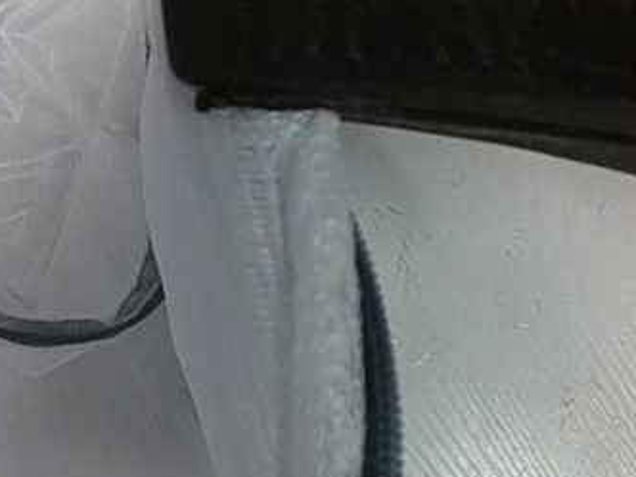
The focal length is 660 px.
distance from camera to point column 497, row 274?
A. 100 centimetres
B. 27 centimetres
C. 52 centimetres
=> B
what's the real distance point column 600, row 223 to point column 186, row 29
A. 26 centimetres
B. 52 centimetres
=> A
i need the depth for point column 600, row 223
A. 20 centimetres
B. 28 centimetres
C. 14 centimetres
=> B
